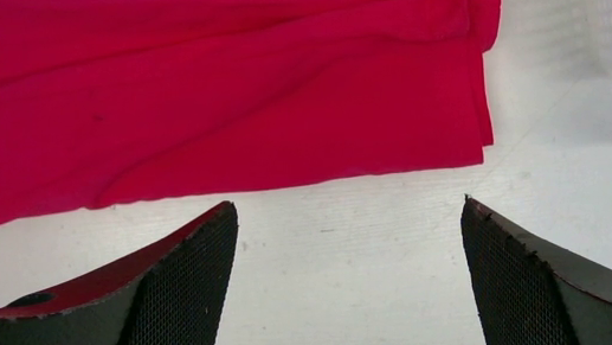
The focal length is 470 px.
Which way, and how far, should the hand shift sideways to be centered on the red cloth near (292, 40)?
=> 3.8cm left.
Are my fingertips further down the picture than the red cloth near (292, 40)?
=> Yes.
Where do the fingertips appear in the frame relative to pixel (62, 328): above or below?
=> Above.
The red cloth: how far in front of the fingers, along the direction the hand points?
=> Roughly 16.3cm.
